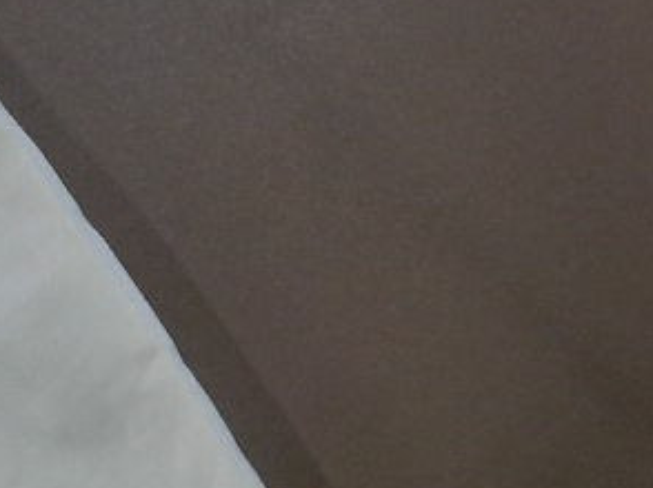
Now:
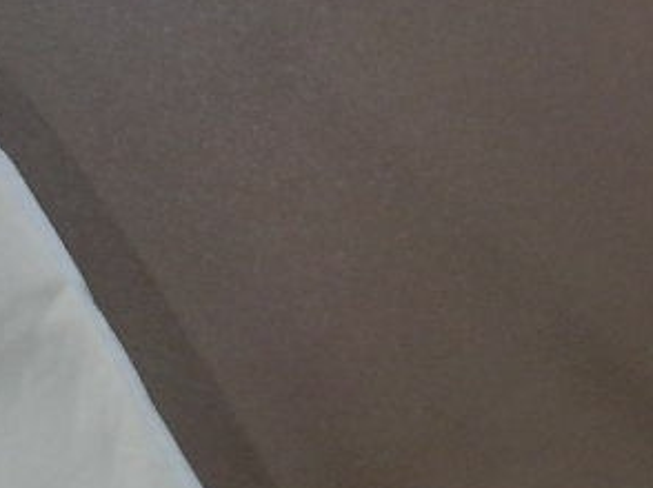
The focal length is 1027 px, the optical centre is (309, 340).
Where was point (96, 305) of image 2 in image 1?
[184, 362]
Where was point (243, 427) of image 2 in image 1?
[316, 463]
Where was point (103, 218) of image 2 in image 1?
[184, 284]
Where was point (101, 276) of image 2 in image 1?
[185, 336]
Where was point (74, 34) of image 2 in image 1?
[147, 118]
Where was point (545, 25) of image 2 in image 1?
[565, 92]
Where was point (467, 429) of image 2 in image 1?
[510, 458]
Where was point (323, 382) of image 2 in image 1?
[383, 422]
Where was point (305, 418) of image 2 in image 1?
[369, 454]
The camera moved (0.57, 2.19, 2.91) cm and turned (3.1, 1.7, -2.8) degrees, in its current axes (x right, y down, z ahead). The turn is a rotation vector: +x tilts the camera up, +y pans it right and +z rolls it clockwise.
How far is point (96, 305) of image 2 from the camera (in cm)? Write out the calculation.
Match in image 1: (184, 362)
Lens distortion: small
Without the rotation = (184, 362) rotated by (-3.1, -1.7, 2.8) degrees = (150, 411)
Disparity in y = 411 - 305 = 106 px
Pixels from centre = 411 - 340 = 71 px
Depth = (focal length * move down - pixels from centre * move ahead) / disparity = (1027 * 2.19 - 71 * 2.91) / 106 = (2249.13 - 206.61) / 106 = 2042.52 / 106 = 19.3 cm
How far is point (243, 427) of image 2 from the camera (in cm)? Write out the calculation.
Match in image 1: (316, 463)
Lens distortion: small
Without the rotation = (316, 463) rotated by (-3.1, -1.7, 2.8) degrees = (278, 519)
Disparity in y = 519 - 427 = 92 px
Pixels from centre = 519 - 340 = 179 px
Depth = (focal length * move down - pixels from centre * move ahead) / disparity = (1027 * 2.19 - 179 * 2.91) / 92 = (2249.13 - 520.89) / 92 = 1728.24 / 92 = 18.8 cm
